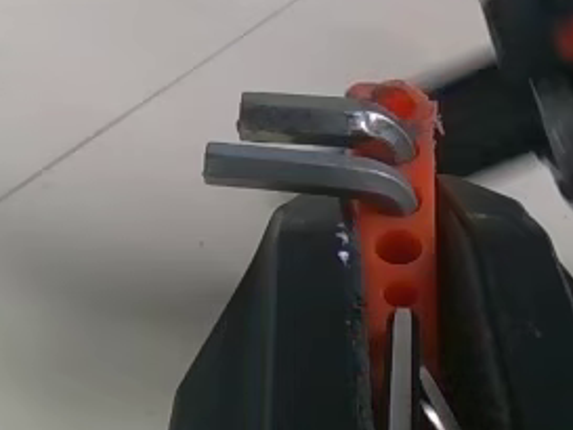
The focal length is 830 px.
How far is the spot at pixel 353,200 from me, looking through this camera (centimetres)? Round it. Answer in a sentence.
The spot at pixel 353,200 lies at roughly 8 cm from the camera.

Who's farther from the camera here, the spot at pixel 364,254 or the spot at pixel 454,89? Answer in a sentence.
Comparing the spot at pixel 364,254 with the spot at pixel 454,89, the object at greater depth is the spot at pixel 454,89.

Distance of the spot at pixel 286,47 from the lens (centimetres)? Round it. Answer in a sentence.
The camera depth at the spot at pixel 286,47 is 44 cm.

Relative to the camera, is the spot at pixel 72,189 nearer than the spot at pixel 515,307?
no

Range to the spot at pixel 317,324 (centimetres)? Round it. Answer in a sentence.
From where the picture was taken, the spot at pixel 317,324 is about 7 cm away.

